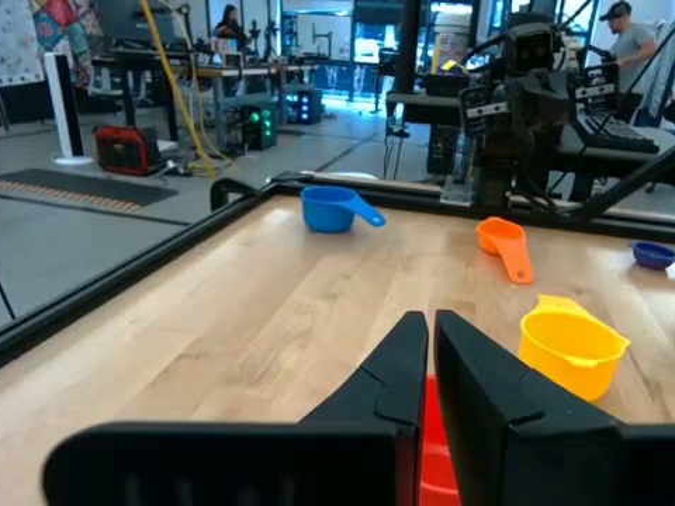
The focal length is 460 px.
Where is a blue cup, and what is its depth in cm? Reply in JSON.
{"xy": [332, 203], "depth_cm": 62.2}
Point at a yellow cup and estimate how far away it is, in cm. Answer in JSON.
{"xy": [563, 331], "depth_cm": 37.3}
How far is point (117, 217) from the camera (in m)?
3.022
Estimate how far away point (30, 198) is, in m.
3.238
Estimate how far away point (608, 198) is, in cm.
71.0
